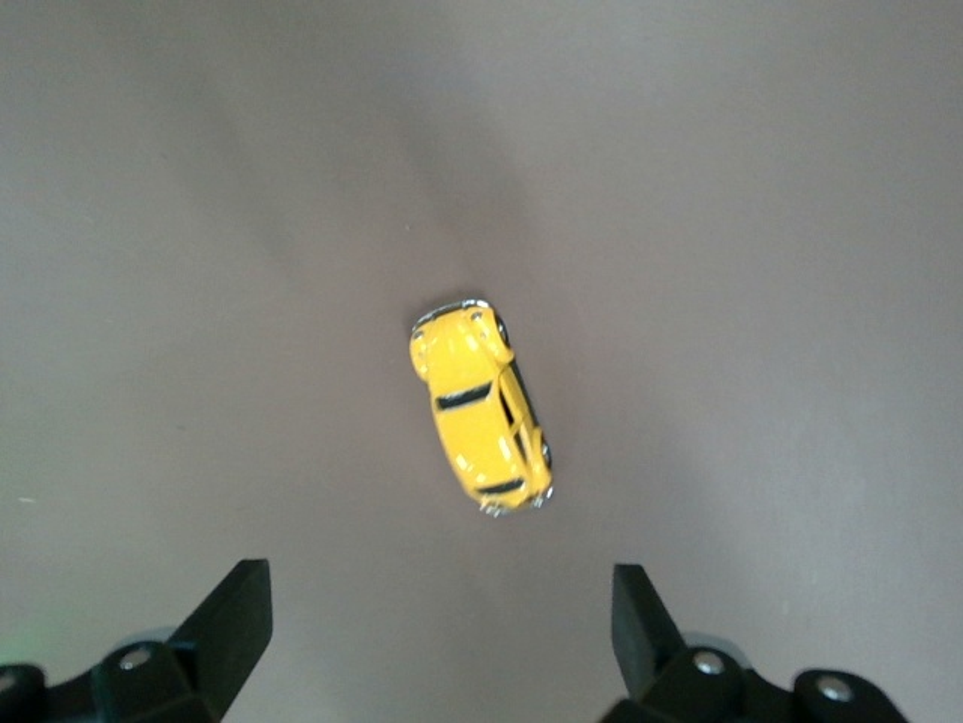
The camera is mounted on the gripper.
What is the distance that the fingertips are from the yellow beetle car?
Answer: about 4.5 inches
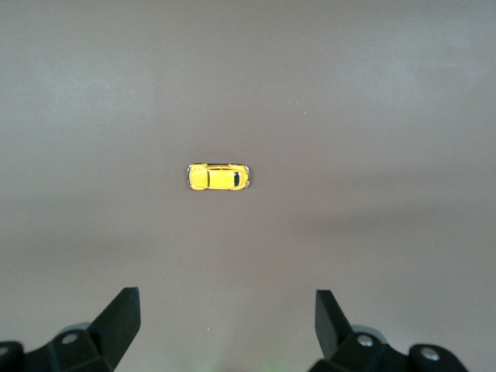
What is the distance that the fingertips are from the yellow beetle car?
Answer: about 14.9 inches
